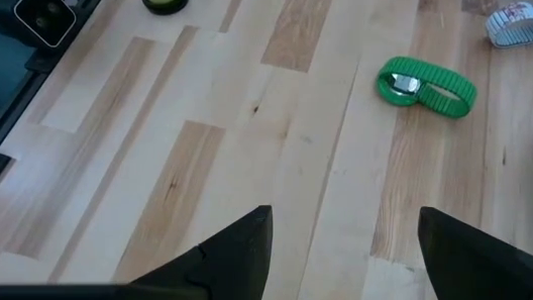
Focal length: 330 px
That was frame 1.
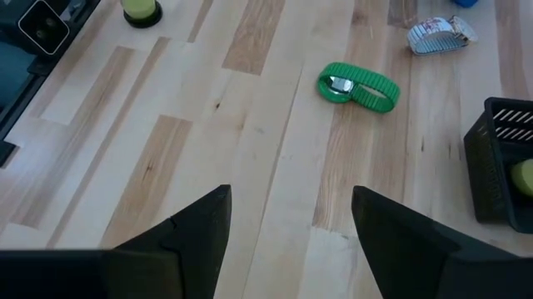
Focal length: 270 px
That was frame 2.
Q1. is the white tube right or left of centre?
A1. Right

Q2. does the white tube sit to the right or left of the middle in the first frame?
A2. Right

